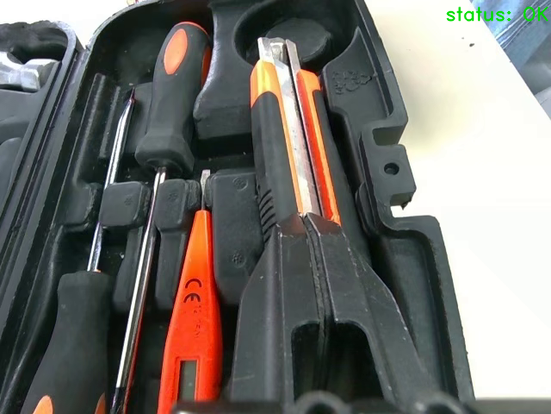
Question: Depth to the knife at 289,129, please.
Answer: 0.116 metres

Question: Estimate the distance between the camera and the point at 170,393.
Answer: 0.092 metres

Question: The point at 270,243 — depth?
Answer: 0.081 metres

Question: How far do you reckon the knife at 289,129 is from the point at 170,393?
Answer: 0.087 metres

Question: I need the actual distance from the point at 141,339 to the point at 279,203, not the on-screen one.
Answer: 0.062 metres

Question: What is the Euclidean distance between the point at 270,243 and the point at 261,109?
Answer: 0.058 metres

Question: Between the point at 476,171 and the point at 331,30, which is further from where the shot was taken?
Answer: The point at 331,30

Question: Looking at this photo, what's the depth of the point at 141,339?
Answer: 0.108 metres

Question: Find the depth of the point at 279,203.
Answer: 0.102 metres

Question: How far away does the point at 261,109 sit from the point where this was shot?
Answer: 0.120 metres

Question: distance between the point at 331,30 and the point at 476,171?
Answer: 0.089 metres

